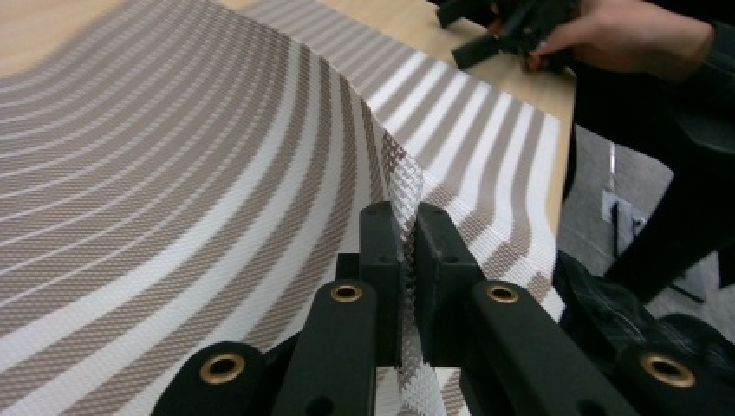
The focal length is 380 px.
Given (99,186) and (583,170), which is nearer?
(99,186)

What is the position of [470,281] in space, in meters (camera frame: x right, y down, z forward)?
(0.021, 0.015, 0.074)

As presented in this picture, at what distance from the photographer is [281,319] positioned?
17.0 cm

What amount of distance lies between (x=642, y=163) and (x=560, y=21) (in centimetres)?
171.6

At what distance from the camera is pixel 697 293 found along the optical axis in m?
1.121

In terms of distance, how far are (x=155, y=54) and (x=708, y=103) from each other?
47.2 centimetres

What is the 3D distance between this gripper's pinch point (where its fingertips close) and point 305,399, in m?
0.070

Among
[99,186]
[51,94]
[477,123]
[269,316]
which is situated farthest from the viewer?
[477,123]

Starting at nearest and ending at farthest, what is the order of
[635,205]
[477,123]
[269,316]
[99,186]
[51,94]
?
[269,316]
[99,186]
[51,94]
[477,123]
[635,205]

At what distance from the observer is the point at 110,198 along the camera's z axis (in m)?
0.192

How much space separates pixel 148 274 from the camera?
17.2cm

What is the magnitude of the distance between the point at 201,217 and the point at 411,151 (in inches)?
5.75

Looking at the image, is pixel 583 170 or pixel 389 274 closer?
pixel 389 274

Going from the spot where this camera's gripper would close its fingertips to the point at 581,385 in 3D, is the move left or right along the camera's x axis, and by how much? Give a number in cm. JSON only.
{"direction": "right", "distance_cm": 1.7}

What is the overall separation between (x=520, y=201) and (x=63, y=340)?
26.2 centimetres

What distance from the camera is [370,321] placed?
0.062 metres

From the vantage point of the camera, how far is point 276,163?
0.730 ft

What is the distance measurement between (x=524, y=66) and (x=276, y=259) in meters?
0.360

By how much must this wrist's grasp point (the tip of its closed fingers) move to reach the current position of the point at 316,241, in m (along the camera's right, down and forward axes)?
(-0.036, 0.011, 0.078)

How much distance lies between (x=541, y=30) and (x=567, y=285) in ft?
0.790

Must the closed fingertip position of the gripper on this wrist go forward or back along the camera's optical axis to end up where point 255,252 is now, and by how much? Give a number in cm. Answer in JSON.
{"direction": "forward", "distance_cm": 7.6}

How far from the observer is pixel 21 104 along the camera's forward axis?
8.47 inches

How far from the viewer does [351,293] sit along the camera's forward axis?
7.2 cm

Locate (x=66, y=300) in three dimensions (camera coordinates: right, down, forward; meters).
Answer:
(-0.127, 0.040, 0.157)

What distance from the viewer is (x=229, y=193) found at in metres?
0.209

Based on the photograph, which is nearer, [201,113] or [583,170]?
[201,113]

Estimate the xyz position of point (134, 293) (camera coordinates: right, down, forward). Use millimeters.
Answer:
(-103, 39, 166)
